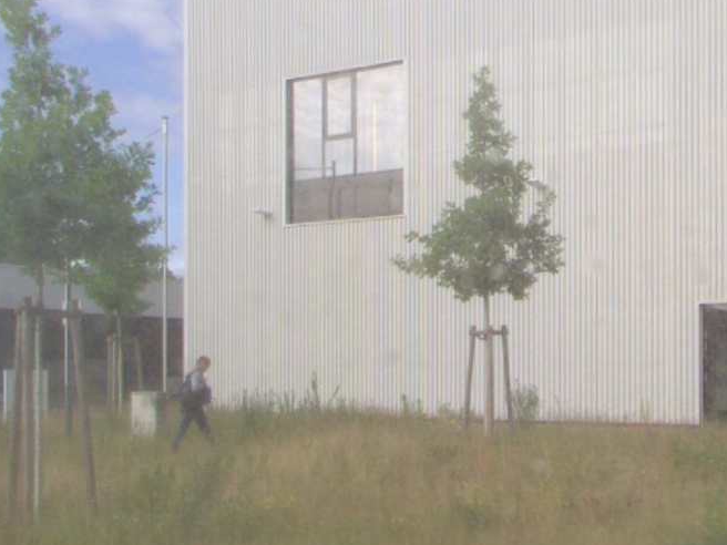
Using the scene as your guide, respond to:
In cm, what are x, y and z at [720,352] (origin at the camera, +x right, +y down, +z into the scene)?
(913, 194, 2683)

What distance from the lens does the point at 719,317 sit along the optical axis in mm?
27317

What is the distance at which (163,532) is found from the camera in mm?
8563

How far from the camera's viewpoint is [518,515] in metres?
9.56

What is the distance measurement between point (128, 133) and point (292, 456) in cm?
545

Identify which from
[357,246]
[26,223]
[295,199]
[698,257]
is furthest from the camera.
[295,199]

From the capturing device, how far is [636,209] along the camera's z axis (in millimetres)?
26533

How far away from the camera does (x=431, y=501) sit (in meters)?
9.75

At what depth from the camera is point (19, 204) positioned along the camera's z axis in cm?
1046

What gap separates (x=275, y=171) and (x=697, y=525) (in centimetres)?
2642

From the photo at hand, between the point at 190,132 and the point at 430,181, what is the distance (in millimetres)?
9324

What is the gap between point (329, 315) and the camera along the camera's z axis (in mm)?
32019

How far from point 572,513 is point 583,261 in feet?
59.4

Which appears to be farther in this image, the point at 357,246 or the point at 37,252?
the point at 357,246

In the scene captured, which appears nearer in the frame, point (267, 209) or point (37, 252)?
point (37, 252)

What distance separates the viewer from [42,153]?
1076cm

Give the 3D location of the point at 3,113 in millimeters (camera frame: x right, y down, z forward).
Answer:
(-3254, -1385, 10683)

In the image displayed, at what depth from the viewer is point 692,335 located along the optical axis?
83.3ft

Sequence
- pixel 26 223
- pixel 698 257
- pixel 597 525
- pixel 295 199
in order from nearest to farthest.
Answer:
pixel 597 525 < pixel 26 223 < pixel 698 257 < pixel 295 199

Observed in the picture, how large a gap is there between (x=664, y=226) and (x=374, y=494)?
17.0 metres

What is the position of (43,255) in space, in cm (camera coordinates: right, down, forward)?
(-308, -14, 1121)

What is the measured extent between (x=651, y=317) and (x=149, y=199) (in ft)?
57.5

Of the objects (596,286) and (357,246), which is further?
(357,246)
